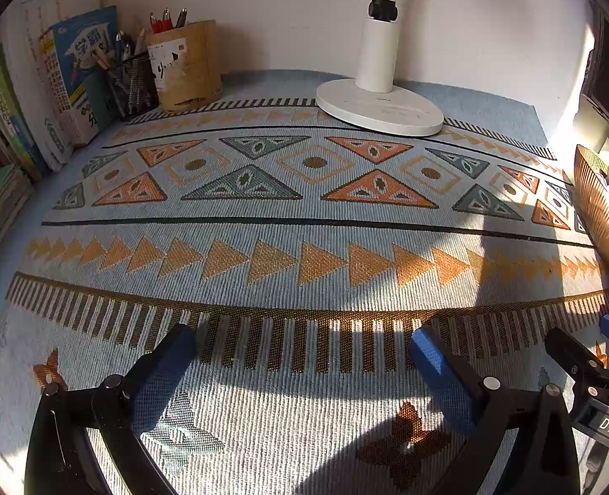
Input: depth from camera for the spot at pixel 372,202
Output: Approx. 168 mm.
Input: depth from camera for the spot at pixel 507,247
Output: Approx. 147 mm.
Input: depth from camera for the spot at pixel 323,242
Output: Approx. 146 mm.
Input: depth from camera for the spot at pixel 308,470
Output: Approx. 75 mm.
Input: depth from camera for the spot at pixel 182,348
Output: Approx. 90 mm.
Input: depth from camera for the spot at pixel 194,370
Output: Approx. 99 mm.
